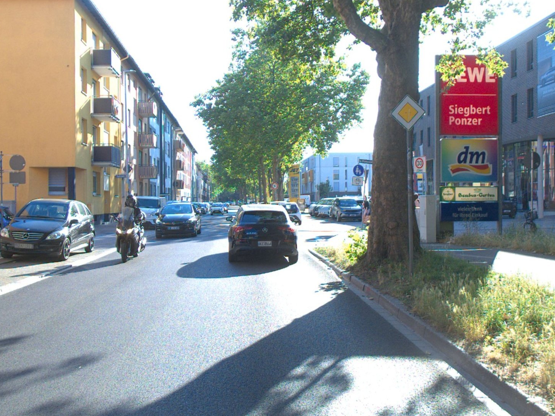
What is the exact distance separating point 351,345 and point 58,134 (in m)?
30.2

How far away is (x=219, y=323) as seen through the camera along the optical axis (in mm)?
7883

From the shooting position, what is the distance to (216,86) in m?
52.8

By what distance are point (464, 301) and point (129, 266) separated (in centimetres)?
971

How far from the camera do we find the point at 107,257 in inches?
714

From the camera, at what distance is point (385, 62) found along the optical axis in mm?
12225

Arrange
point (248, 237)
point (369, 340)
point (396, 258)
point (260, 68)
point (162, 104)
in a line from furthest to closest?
point (162, 104), point (260, 68), point (248, 237), point (396, 258), point (369, 340)

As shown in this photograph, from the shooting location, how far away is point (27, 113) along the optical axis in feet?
110

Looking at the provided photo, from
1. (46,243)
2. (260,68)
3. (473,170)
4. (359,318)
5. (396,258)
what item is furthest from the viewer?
(260,68)

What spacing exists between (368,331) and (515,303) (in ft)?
5.52

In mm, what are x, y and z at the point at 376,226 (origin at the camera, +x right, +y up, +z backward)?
(1974, -355, -12325)

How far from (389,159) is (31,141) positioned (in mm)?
26568

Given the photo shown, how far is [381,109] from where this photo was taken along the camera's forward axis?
12414 mm

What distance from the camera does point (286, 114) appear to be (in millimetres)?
51278

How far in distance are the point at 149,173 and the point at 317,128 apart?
53.7 feet

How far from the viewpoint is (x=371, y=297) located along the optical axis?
10266 millimetres

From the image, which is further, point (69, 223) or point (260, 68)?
point (260, 68)

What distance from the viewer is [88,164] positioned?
36.3 meters

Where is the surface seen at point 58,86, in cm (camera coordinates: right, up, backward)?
(-1199, 632, -3350)

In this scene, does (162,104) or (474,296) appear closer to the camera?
(474,296)

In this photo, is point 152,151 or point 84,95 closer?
point 84,95

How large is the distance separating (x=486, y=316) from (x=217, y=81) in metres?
48.3

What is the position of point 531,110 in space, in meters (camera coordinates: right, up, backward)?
(18.11, 6.60, -44.21)
